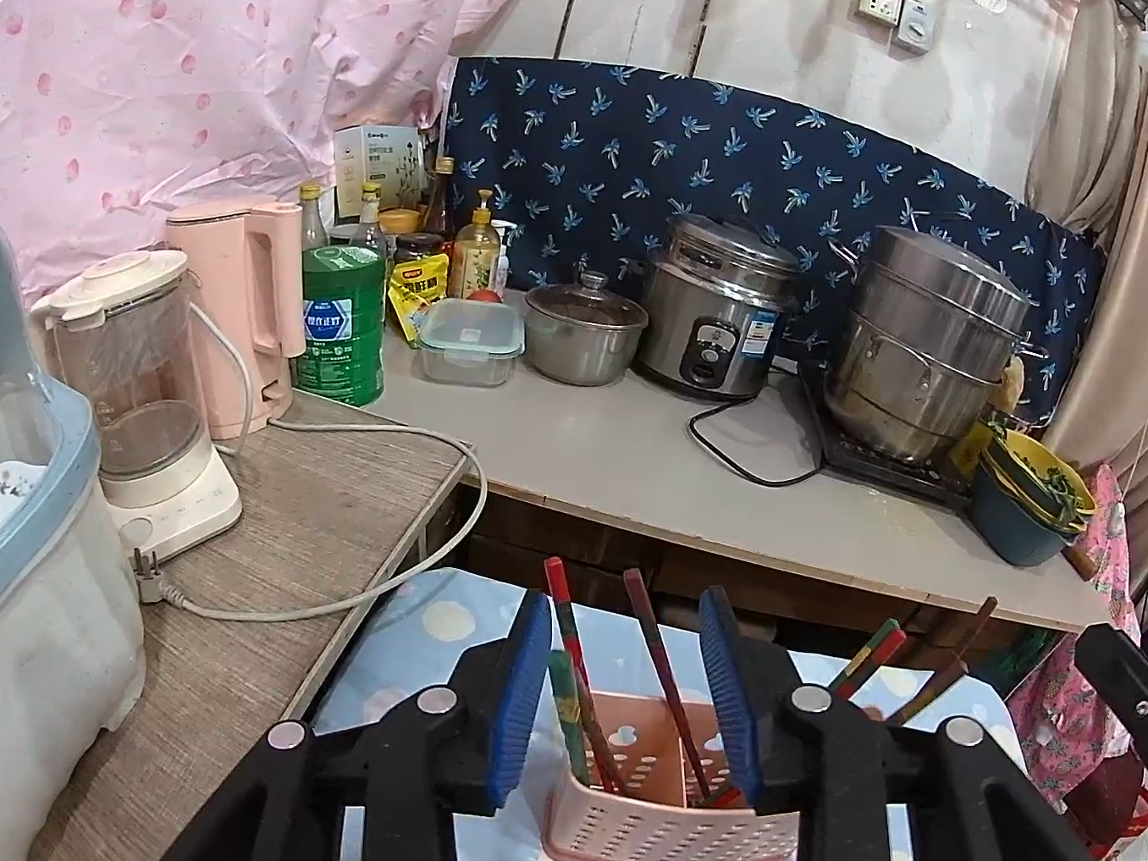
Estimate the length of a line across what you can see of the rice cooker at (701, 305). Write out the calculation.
True span ≈ 22.3 cm
Edges: (645, 285), (781, 334)
Span in the image = √((781 - 645)² + (334 - 285)²) = 145 px
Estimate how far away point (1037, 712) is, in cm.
68.7
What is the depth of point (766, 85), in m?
0.828
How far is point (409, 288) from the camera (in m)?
0.756
